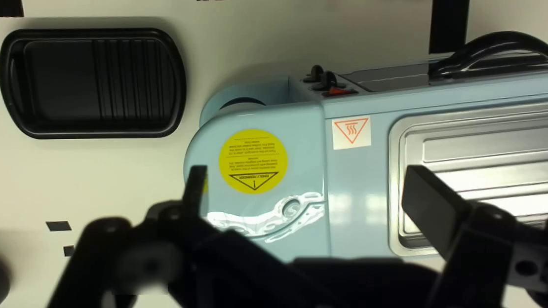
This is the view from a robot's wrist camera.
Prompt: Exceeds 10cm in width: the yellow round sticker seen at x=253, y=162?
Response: No

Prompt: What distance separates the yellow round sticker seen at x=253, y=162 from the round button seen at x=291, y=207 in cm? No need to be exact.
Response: 6

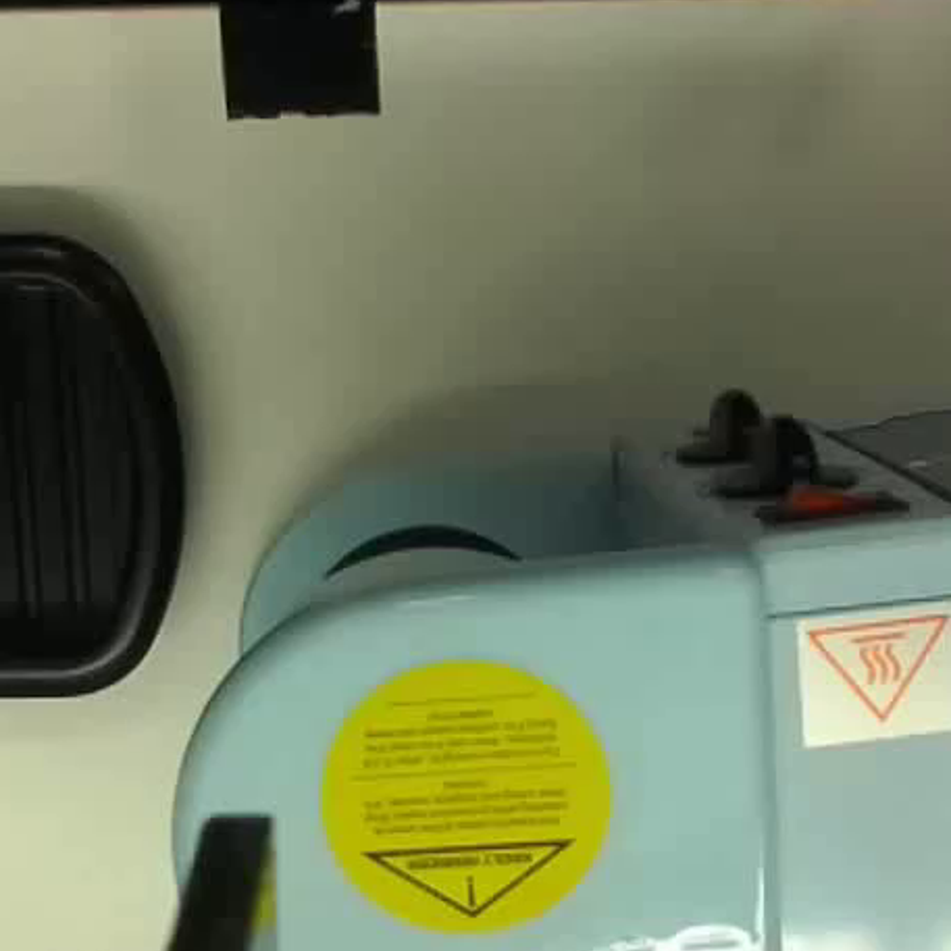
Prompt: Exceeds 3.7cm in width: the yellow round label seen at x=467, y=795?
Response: Yes

